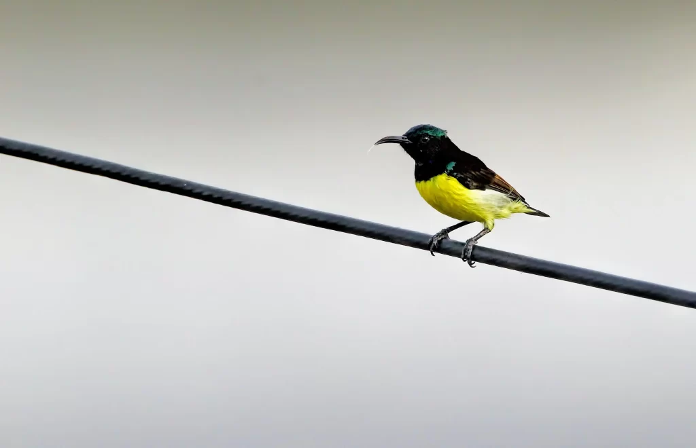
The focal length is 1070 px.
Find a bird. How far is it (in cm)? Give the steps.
Position in the image: (457, 184)
Edges: (403, 134), (495, 220)
Size in the image = sqrt((495 - 403)**2 + (220 - 134)**2) = 126 px
Physical size ~ 6.1 cm
Distance = focal length * physical size / size in the image = 1070 * 6.1 / 126 = 51.8 cm
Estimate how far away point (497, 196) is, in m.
0.522
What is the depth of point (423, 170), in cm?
52.0
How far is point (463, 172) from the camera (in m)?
0.514
